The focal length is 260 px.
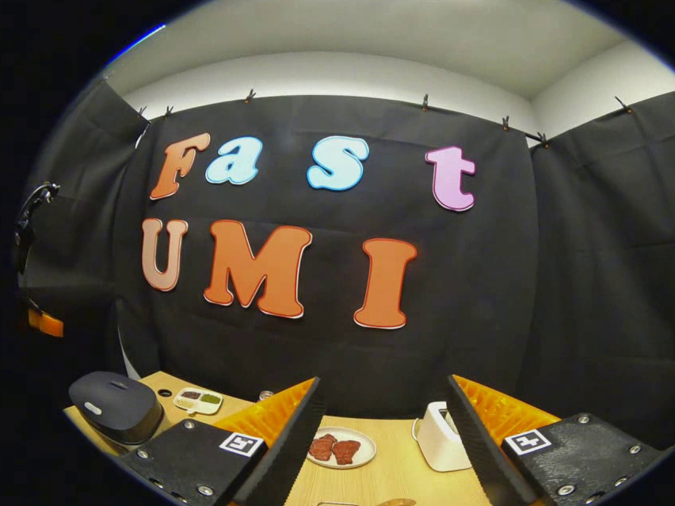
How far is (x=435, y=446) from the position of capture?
1.242ft

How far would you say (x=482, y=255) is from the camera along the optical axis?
734 mm

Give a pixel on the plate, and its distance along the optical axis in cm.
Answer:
[365, 450], 44.7 cm

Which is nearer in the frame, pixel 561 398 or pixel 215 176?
pixel 561 398

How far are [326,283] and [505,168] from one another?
84.8 centimetres

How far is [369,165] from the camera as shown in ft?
2.611

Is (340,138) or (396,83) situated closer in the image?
(340,138)

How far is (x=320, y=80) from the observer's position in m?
1.665

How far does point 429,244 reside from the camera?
74.4 cm

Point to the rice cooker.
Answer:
(114, 405)

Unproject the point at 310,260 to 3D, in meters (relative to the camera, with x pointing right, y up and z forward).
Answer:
(-0.079, -0.026, 0.752)

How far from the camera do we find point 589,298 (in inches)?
19.00

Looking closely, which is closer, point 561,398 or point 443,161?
point 561,398

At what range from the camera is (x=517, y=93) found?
6.264 ft

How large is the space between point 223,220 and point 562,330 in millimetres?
1201

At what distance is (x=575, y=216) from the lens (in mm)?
614

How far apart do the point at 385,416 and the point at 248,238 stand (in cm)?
78.4

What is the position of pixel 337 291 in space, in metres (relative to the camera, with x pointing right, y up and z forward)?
(0.000, -0.125, 0.736)

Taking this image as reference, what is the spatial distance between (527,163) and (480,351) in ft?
2.973
